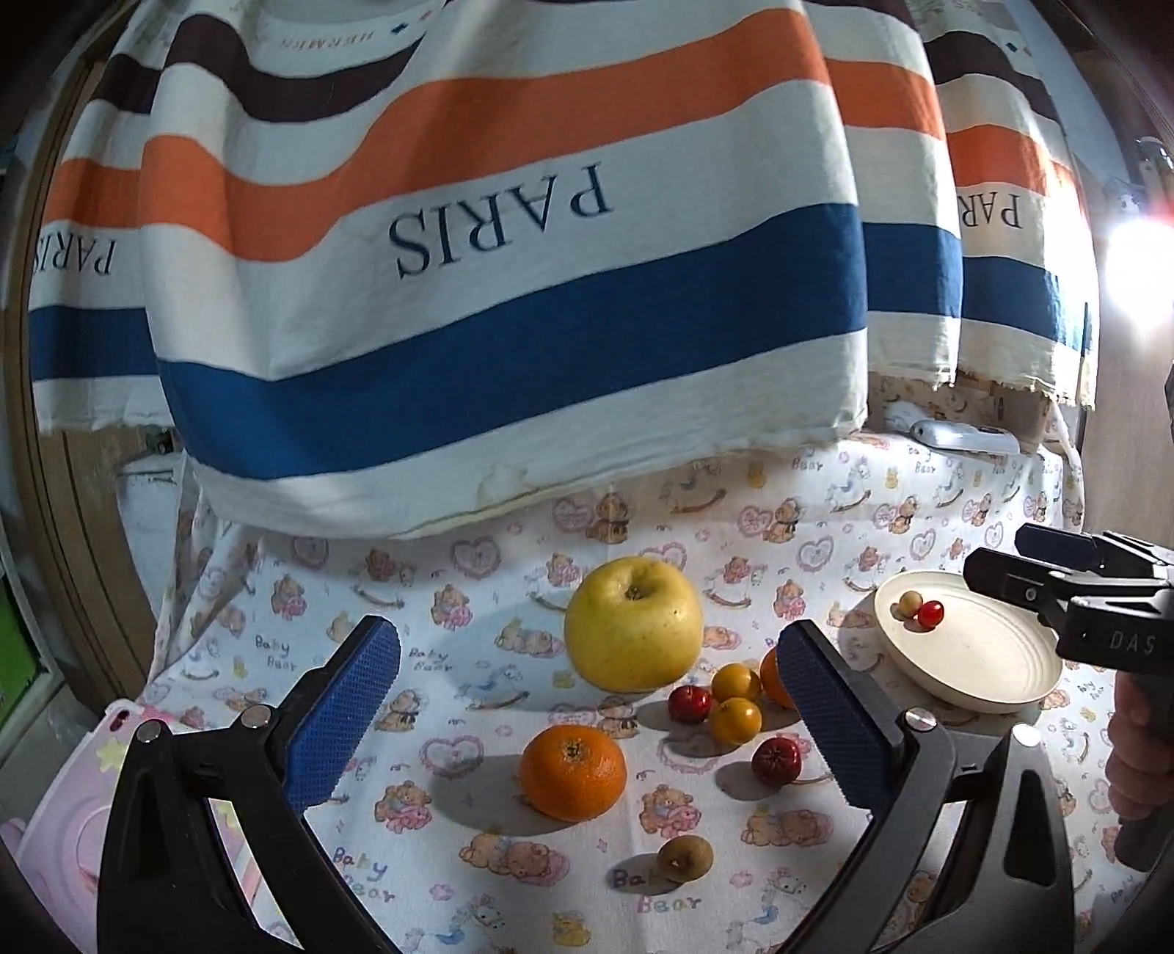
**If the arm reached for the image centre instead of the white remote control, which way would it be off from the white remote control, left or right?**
left

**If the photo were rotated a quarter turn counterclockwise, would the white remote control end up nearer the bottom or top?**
top

